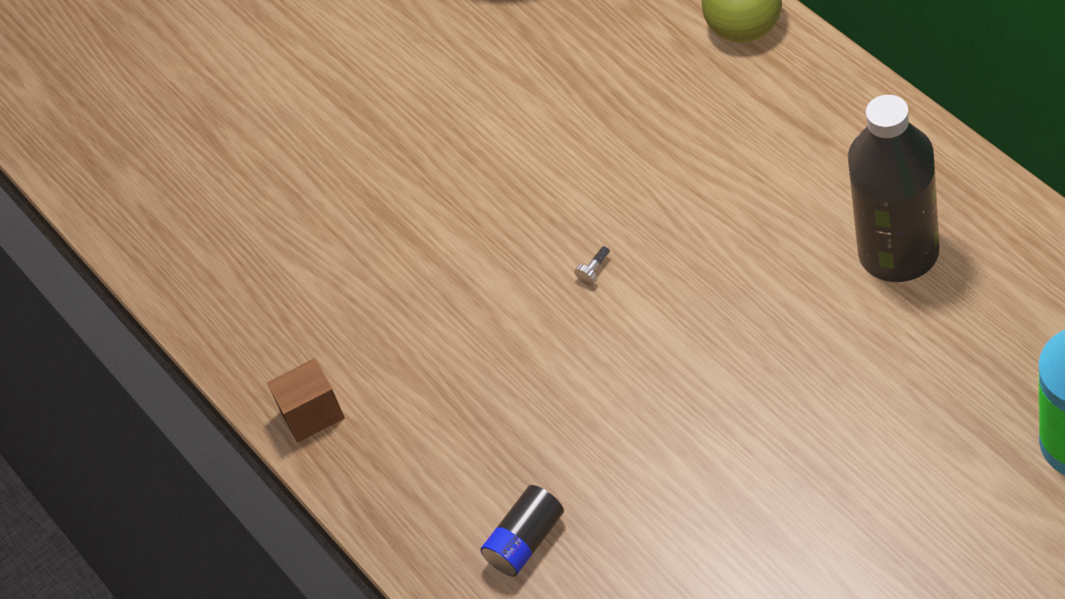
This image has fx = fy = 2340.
Question: From the camera, how far is the battery located at (522, 530)? Use metres. Reply in plain English.
Answer: It's about 1.70 metres away.

Question: Estimate depth: the surface at (923, 256). Use metres. Reply in plain English.
Answer: 1.79 metres, roughly.

Question: camera to the surface at (922, 248) distance pls
Use metres. Reply in plain English.
Answer: Approximately 1.78 metres.

Question: I'd like the distance from the camera to the block located at (306, 400). Use metres. Reply in plain English.
Answer: Somewhere near 1.79 metres.

Question: Quick one: depth of the bottle located at (894, 194)? Use metres. Reply in plain English.
Answer: Estimated at 1.72 metres.

Question: Find the depth of the bolt located at (589, 269). Use metres. Reply in plain English.
Answer: 1.84 metres or so.

